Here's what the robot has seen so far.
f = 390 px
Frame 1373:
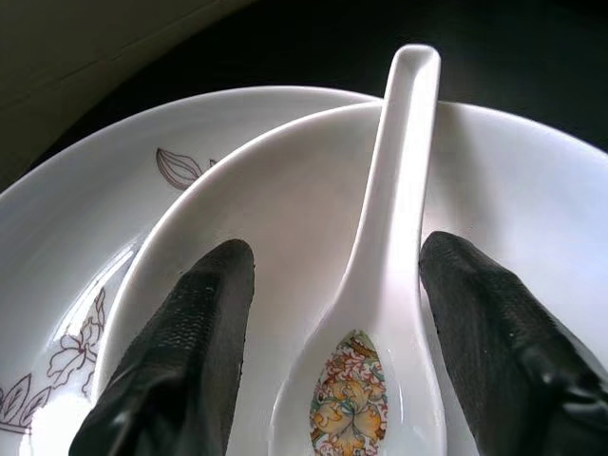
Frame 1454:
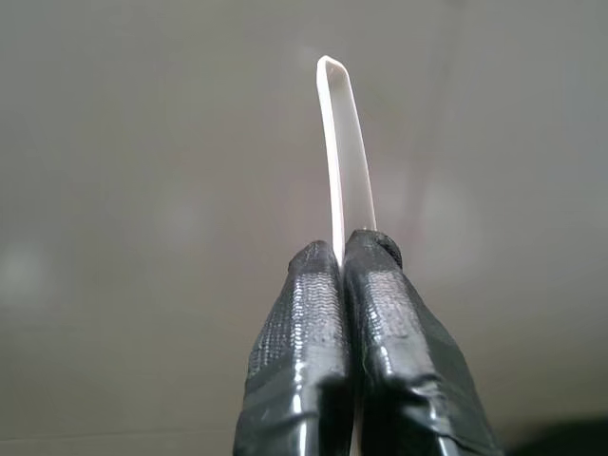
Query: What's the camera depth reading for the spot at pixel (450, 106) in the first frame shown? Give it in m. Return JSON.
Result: {"result_m": 0.121}
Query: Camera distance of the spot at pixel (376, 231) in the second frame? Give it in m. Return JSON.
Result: {"result_m": 0.097}
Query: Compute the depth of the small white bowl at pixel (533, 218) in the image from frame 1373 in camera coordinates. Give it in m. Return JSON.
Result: {"result_m": 0.120}
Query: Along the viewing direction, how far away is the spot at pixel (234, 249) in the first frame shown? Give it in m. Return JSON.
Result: {"result_m": 0.098}
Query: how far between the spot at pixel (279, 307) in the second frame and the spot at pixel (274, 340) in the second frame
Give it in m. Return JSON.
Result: {"result_m": 0.007}
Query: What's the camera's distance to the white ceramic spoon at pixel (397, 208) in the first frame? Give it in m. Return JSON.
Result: {"result_m": 0.115}
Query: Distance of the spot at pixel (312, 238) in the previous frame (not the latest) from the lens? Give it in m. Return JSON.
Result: {"result_m": 0.118}
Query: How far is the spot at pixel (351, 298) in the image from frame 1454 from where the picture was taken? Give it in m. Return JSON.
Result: {"result_m": 0.070}
